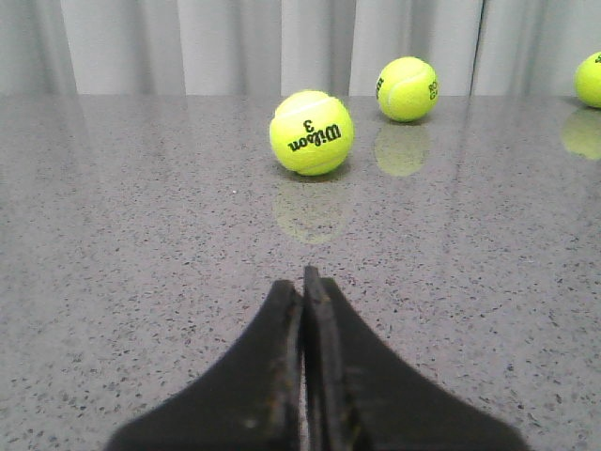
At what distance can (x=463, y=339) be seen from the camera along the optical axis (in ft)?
0.704

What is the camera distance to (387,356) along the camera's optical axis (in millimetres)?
81

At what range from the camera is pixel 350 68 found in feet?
2.072

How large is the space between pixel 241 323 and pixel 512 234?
0.184m

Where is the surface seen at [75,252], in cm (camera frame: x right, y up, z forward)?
(-14.3, -3.0, 29.4)

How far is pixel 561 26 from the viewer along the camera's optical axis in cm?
60.5

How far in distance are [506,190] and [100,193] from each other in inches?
12.69

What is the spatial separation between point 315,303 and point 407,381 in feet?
0.111

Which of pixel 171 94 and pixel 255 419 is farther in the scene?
pixel 171 94

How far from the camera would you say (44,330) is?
0.229 meters

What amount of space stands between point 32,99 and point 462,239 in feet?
2.160

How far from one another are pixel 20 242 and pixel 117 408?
0.572 feet

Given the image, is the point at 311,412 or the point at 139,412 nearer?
the point at 311,412

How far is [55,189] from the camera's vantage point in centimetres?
38.7

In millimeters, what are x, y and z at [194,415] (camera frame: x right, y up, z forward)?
(-14, -28, 62)

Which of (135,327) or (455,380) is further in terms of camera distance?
(135,327)

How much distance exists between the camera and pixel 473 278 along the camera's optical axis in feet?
0.840

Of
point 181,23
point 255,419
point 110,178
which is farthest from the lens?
point 181,23

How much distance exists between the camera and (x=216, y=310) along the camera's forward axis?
0.779ft

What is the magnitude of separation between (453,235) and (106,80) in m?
0.554

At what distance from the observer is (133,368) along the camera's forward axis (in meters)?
0.204

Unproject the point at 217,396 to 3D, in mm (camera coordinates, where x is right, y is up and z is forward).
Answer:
(-12, -28, 67)

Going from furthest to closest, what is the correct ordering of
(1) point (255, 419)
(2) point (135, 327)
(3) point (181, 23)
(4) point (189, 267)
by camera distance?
(3) point (181, 23), (4) point (189, 267), (2) point (135, 327), (1) point (255, 419)
